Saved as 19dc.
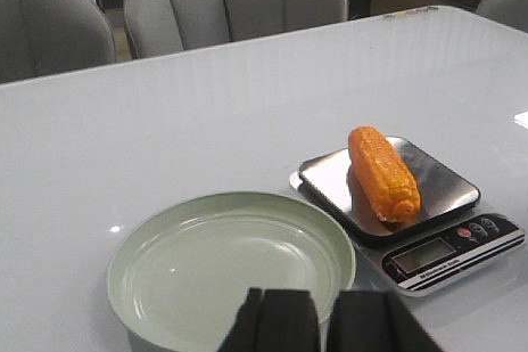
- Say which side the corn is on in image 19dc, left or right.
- Right.
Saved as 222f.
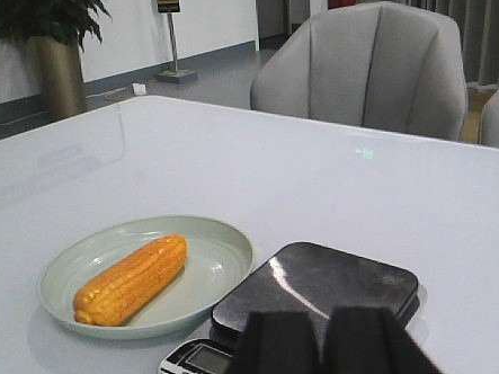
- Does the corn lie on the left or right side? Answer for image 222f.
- Left.
